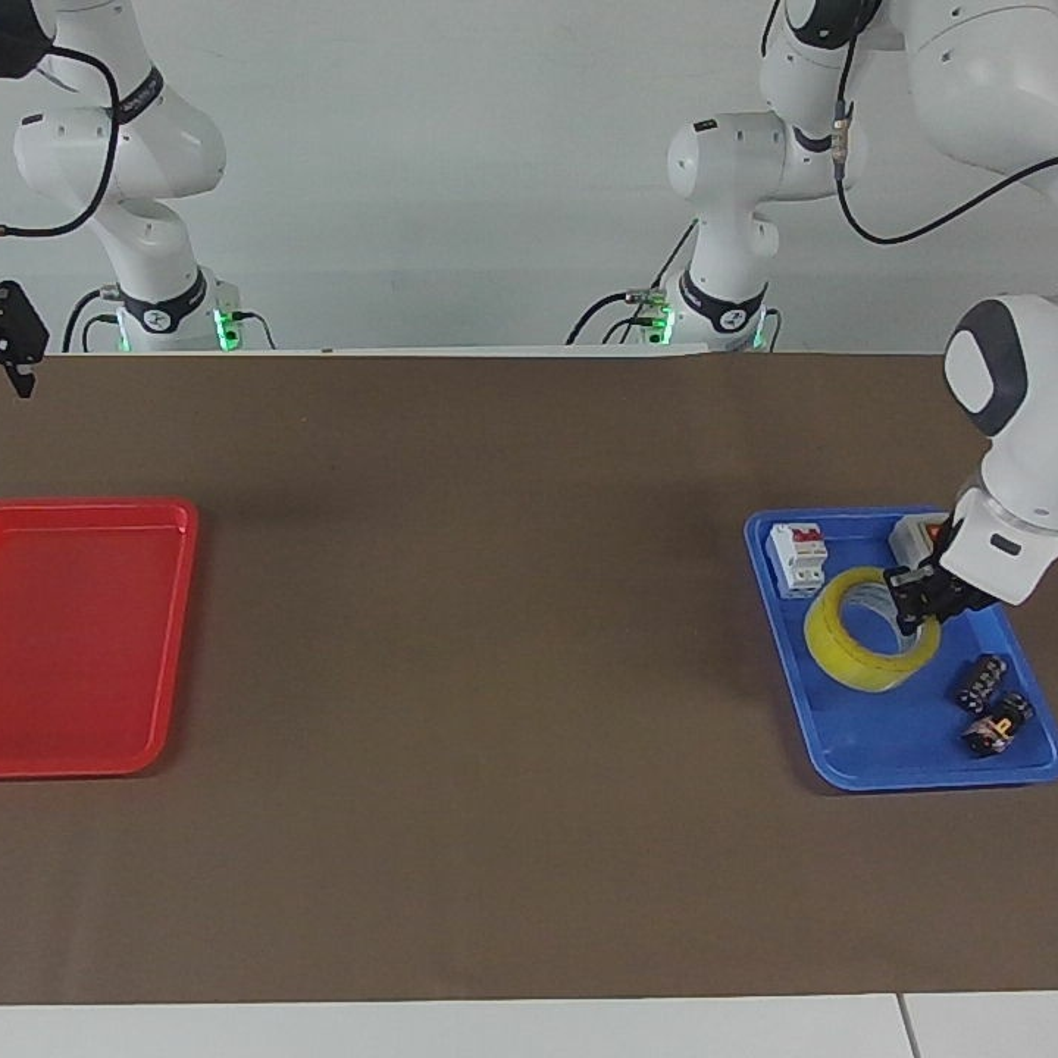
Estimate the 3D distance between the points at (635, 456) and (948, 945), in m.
0.612
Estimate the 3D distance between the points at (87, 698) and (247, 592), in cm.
19.8
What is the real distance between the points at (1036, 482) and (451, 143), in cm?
129.4
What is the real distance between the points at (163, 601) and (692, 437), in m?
0.684
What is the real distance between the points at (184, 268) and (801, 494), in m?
0.876
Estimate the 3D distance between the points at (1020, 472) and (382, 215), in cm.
137.9
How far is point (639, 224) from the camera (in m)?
1.843
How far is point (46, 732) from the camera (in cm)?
91.3
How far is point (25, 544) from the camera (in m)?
1.044
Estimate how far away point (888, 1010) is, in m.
0.783
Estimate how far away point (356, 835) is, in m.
0.860
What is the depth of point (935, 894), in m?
0.839
